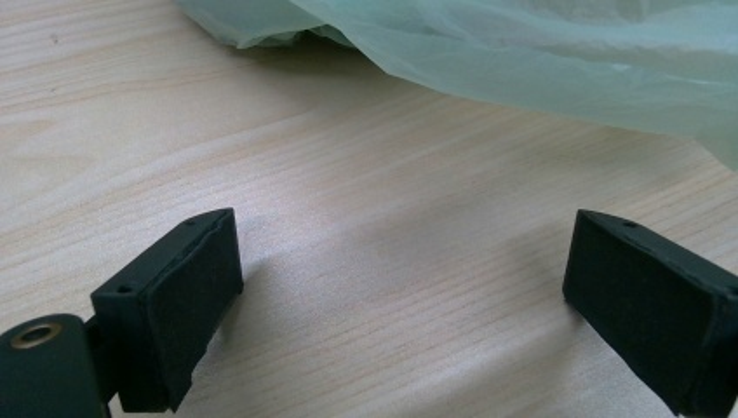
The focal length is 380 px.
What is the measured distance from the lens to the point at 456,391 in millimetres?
92

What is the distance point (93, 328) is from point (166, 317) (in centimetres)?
1.1

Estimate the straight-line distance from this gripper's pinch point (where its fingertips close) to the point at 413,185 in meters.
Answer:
0.016

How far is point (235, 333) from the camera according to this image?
98 millimetres

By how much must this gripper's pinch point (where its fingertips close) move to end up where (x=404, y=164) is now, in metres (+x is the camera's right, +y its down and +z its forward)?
(0.002, -0.022, 0.008)

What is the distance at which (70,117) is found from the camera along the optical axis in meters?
0.130

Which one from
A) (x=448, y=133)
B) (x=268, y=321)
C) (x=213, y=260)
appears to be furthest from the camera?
(x=448, y=133)

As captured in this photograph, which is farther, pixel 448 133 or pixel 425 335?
pixel 448 133

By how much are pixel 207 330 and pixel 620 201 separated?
0.120 m

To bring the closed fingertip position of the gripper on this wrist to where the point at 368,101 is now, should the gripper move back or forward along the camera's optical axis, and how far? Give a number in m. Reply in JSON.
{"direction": "forward", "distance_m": 0.020}

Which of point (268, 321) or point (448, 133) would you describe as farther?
point (448, 133)

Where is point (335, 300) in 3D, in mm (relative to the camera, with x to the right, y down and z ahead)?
(-9, 25, 102)

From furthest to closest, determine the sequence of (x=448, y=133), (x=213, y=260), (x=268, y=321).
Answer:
(x=448, y=133)
(x=268, y=321)
(x=213, y=260)

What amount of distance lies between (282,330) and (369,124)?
7.1 centimetres

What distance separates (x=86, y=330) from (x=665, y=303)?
9.6 centimetres

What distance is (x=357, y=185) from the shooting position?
0.386 ft

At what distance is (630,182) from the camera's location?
11.8 cm

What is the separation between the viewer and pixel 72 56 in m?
0.144

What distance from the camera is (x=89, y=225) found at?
0.367ft

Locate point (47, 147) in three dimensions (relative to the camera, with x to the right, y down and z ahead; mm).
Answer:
(-107, -21, 125)

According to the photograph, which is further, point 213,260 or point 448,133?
point 448,133

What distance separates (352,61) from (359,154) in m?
0.042

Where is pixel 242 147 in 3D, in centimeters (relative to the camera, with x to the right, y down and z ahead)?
(-4.2, -2.1, 12.5)

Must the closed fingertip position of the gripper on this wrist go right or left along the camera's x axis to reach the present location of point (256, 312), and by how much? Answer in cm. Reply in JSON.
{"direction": "left", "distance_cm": 3.9}

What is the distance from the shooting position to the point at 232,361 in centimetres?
9.5

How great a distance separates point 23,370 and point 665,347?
0.100 m

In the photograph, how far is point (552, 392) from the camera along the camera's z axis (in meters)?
0.092
